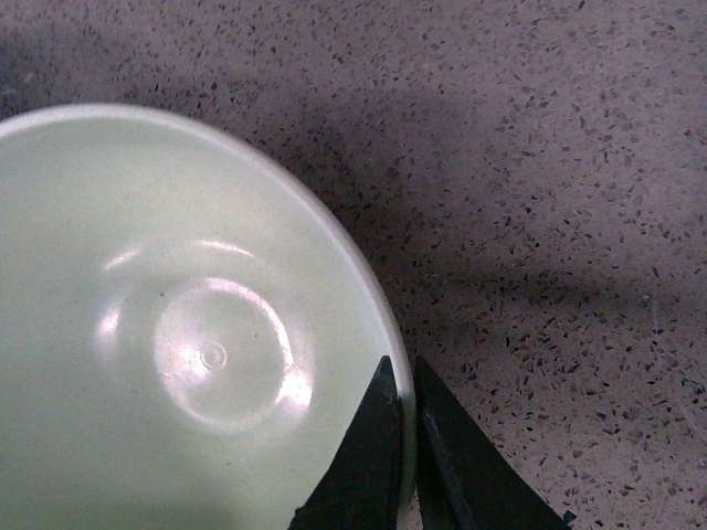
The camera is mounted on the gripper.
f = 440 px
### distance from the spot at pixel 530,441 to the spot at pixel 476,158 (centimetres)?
9.2 centimeters

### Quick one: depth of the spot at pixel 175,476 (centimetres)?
13.8 centimeters

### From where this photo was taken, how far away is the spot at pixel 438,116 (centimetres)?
14.8 centimeters

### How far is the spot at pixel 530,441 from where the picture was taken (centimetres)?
13.6 centimeters

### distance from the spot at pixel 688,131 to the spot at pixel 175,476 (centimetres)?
19.4 centimeters

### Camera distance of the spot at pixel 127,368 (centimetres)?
14.3 centimeters

